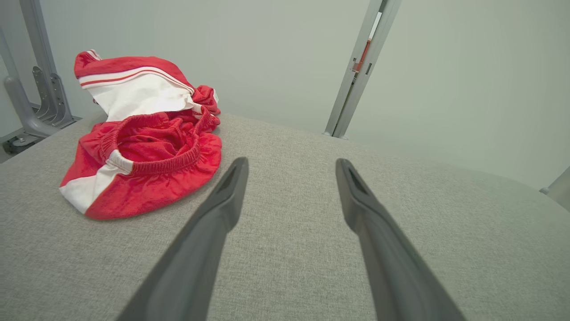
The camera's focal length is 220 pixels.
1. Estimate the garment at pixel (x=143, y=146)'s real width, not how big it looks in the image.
Approx. 10.5cm.
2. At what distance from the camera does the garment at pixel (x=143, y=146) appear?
Approx. 24.3cm.
